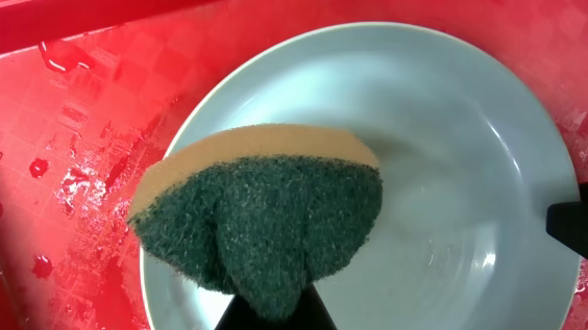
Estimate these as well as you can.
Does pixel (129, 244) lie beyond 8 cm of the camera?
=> Yep
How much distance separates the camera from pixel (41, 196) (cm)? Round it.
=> 13 cm
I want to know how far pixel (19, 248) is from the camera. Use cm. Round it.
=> 13 cm
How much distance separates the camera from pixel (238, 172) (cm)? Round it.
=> 7 cm
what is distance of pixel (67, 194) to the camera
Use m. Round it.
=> 0.14 m
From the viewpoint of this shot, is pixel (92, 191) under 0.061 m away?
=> Nope
